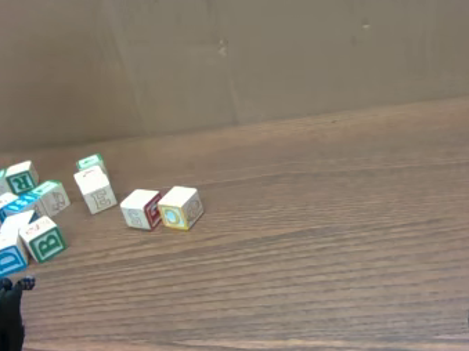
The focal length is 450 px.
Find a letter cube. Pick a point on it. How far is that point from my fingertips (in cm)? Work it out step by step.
Where the fingertips would meet: at (256, 303), depth ≈ 9.5 cm
Letter cube: at (180, 205), depth ≈ 43.2 cm
Forward = object depth − fingertip depth = 43.2 − 9.5 = 33.7 cm
Right of the fingertips ≈ -7.4 cm
Down from the fingertips ≈ 2.9 cm
Total distance = √(forward² + right² + down²) = √(33.7² + (-7.4)² + 2.9²) = 34.6 cm
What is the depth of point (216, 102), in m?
0.652
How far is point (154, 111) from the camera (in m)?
0.678
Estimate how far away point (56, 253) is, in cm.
44.9
